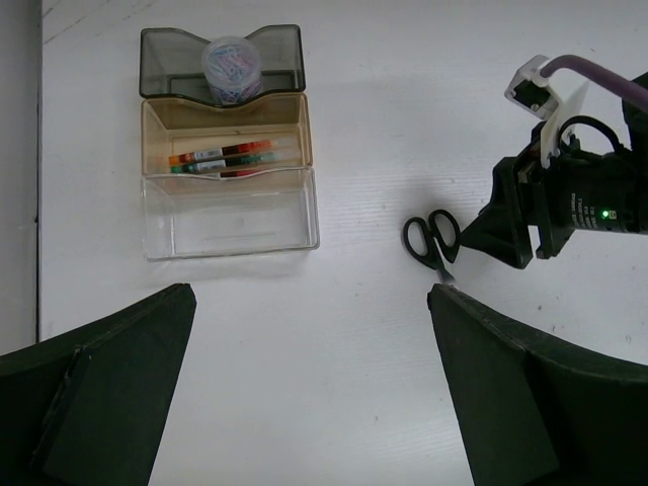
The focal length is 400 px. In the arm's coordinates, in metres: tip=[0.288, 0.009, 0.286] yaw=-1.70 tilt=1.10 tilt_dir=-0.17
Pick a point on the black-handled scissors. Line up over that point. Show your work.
Black-handled scissors: at (430, 258)
Spot straight below the gripper: (303, 319)
Gap right in the picture ~ 0.141 m
Gap up in the picture ~ 0.065 m
Picture right, in the arm's axes = (cos(yaw), sin(yaw)) = (cos(-1.70), sin(-1.70)) = (-0.129, -0.992)
Picture up, in the arm's axes = (-sin(yaw), cos(yaw)) = (0.992, -0.129)
Move = gap right * picture right + gap up * picture up = 0.141 * (-0.129, -0.992) + 0.065 * (0.992, -0.129) = (0.046, -0.148) m
Goal = tip + move = (0.288, 0.009) + (0.046, -0.148) = (0.334, -0.139) m
Length of the move = sqrt(0.046**2 + (-0.148)**2) = 0.155 m
Lined up already (within 0.02 m)? 0.155 >= 0.02, so no
